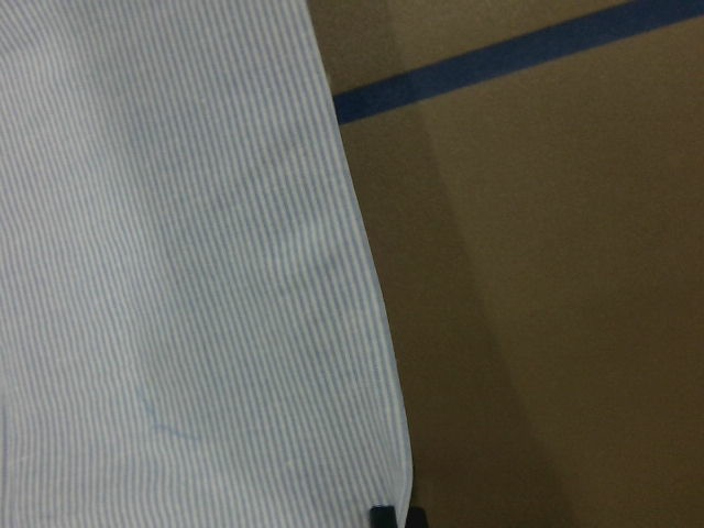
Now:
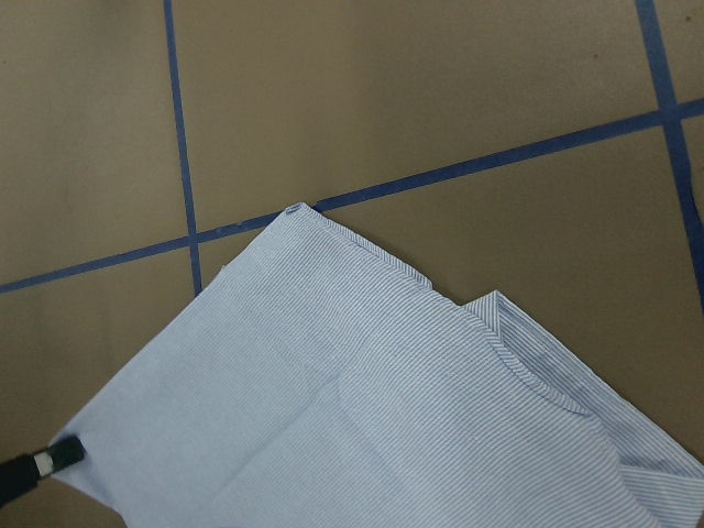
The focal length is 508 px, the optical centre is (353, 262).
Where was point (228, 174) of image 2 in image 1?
out of view
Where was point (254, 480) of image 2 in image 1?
out of view
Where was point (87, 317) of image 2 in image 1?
out of view
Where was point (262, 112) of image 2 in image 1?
out of view
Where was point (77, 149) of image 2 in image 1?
out of view
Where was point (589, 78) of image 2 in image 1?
out of view
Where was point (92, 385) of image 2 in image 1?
out of view
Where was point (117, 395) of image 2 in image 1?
out of view
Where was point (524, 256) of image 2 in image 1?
[436, 318]
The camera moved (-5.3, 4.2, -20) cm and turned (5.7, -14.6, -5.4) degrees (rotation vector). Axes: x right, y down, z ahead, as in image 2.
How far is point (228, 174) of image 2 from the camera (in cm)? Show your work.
Same point in image 1: out of view, so can't triangulate
Depth by eye ≈ 46.6 cm
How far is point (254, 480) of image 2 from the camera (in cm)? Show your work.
Same point in image 1: out of view, so can't triangulate
Depth by eye ≈ 42.6 cm
